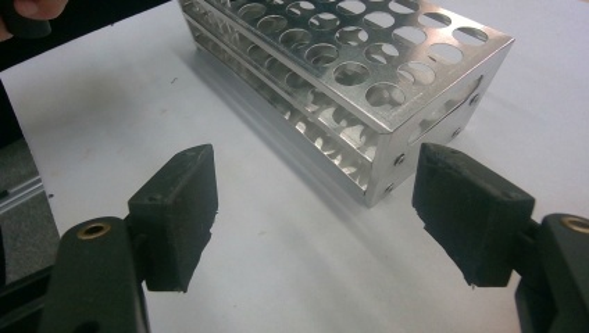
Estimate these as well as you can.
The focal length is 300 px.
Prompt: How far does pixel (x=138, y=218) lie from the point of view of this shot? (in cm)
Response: The depth of pixel (x=138, y=218) is 7.0 cm.

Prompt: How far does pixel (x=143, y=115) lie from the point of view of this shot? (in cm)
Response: The depth of pixel (x=143, y=115) is 26.1 cm.

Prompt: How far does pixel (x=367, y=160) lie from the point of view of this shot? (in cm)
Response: The depth of pixel (x=367, y=160) is 16.2 cm.

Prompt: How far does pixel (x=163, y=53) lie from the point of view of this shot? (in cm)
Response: The depth of pixel (x=163, y=53) is 31.3 cm.

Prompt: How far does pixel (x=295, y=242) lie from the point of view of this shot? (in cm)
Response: The depth of pixel (x=295, y=242) is 18.4 cm.

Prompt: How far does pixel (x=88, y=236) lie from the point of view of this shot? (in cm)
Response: The depth of pixel (x=88, y=236) is 6.6 cm.

